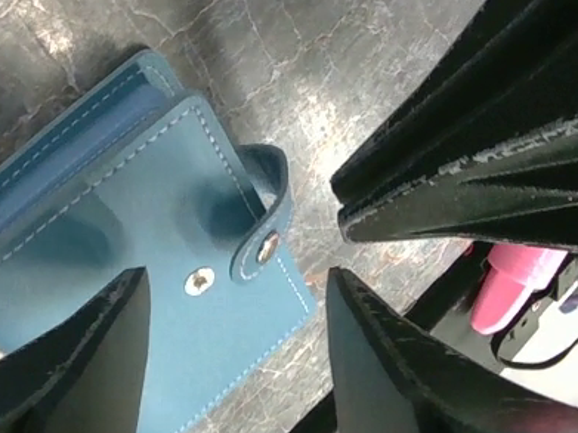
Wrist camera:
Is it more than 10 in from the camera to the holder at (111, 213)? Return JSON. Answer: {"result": false}
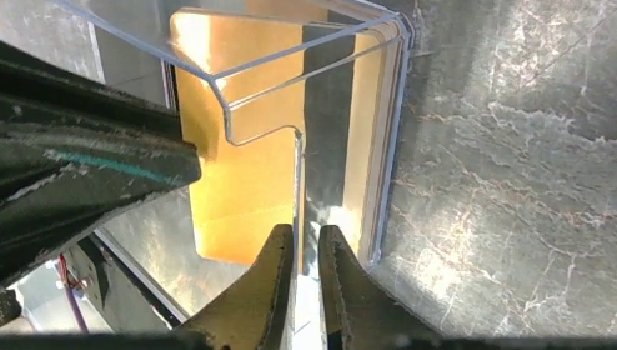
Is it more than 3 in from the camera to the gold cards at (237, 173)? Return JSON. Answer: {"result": true}
